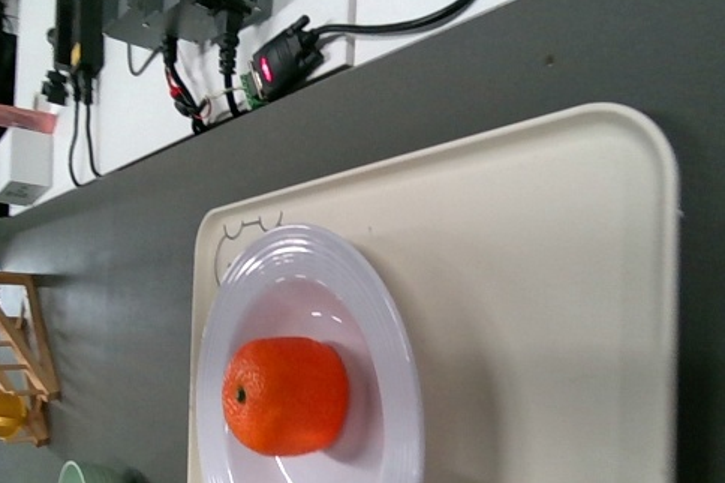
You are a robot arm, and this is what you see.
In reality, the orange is 72 millimetres wide.
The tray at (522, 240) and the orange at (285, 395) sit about 144 millimetres from each other.
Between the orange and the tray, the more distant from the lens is the orange.
